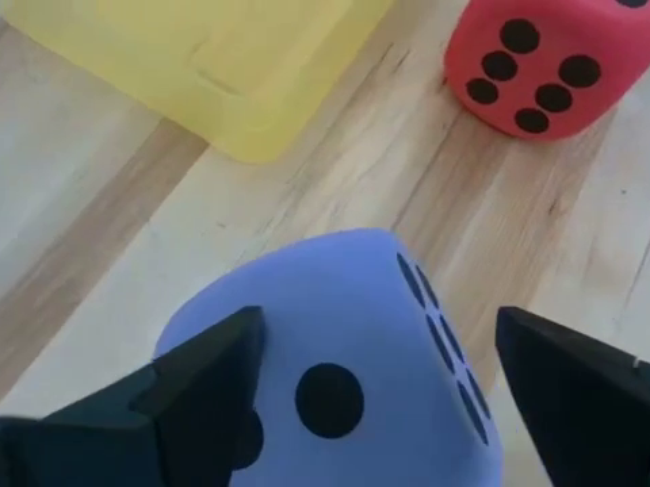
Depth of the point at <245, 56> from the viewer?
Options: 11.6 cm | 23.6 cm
23.6 cm
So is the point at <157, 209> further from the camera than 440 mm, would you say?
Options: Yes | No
No
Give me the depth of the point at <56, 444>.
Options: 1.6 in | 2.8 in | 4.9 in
1.6 in
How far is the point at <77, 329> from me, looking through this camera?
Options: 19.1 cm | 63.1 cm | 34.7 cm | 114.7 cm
19.1 cm
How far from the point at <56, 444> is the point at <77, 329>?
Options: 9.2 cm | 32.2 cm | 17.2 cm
17.2 cm
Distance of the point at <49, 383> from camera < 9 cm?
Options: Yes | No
No
